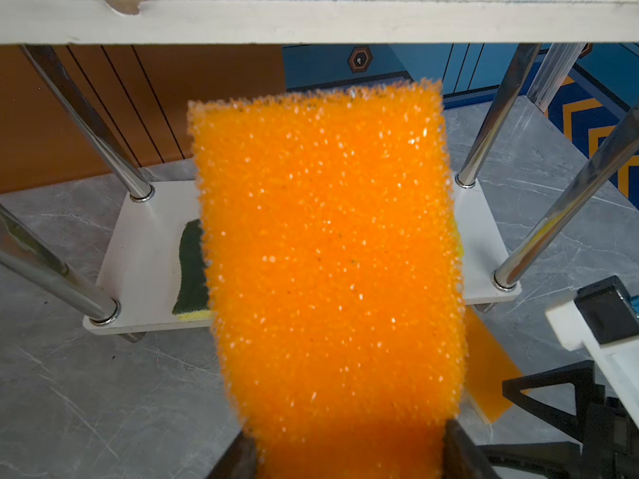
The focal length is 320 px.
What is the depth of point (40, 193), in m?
0.50
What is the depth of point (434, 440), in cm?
8.3
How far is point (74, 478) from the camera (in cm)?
32.1
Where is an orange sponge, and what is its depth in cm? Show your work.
Location: (327, 265)
Endpoints: (213, 331), (464, 302)
Span in pixels = √((464 − 213)² + (331 − 302)²) = 253 px
Physical span ≈ 6.8 cm
Depth = focal length × physical span ÷ span in pixels = 320 × 6.8 ÷ 253 = 8.6 cm
